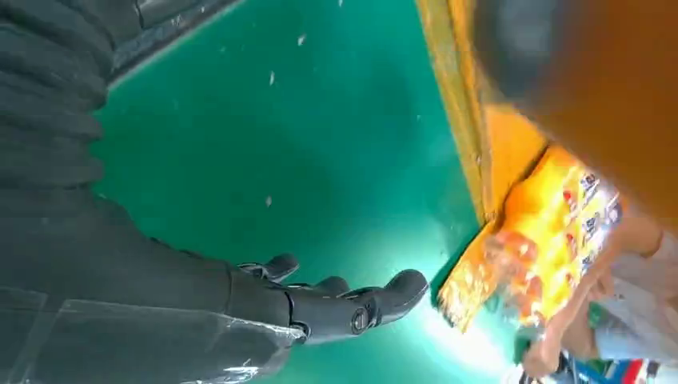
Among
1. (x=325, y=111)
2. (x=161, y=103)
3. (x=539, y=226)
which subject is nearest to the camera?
(x=161, y=103)

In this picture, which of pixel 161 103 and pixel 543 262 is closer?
pixel 161 103

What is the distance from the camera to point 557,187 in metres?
0.414

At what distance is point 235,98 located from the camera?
0.193 m

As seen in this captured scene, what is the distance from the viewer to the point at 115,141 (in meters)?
0.163

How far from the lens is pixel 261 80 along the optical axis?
0.653 ft

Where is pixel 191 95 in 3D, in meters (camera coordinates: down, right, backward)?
(-0.051, -0.076, -0.178)

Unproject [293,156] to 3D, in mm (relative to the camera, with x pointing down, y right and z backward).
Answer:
(-25, -31, -228)

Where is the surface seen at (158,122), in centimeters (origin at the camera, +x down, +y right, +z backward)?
(-3.6, -9.0, -17.2)

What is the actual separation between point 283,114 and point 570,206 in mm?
396

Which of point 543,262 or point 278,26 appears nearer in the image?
point 278,26

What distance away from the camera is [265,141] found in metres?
0.212

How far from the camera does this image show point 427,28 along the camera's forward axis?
0.261m

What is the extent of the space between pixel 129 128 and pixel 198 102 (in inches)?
1.41

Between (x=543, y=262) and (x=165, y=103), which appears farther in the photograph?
(x=543, y=262)

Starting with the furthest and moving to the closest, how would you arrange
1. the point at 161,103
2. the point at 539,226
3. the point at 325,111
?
1. the point at 539,226
2. the point at 325,111
3. the point at 161,103

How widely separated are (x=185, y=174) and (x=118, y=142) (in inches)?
1.38

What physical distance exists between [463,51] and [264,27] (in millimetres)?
168

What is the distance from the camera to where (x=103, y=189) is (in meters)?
0.165

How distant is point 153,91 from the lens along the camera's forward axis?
0.166 m

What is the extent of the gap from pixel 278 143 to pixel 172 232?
81mm

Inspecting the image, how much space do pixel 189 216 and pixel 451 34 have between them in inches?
9.06

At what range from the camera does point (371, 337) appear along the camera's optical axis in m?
0.348
